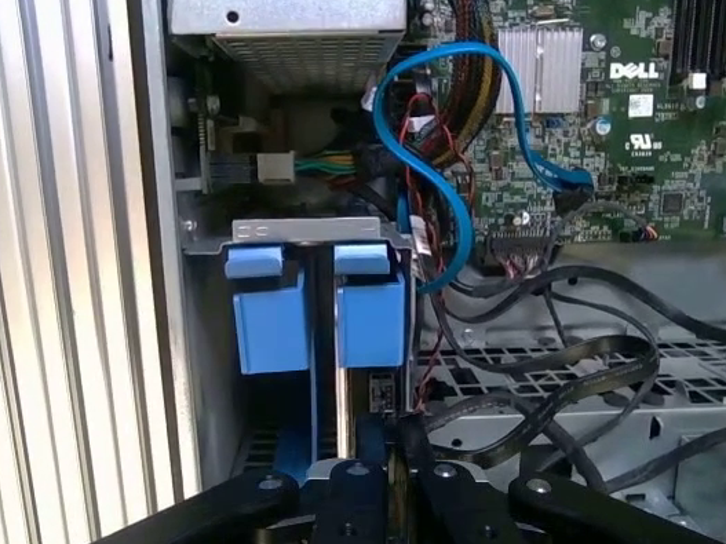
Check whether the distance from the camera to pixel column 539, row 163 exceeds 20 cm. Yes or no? yes
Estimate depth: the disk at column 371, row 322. Roughly 16.9 cm from the viewpoint.
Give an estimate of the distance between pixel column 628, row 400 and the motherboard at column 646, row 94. Looks like 16.5 cm.
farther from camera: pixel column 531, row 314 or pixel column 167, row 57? That's pixel column 531, row 314.
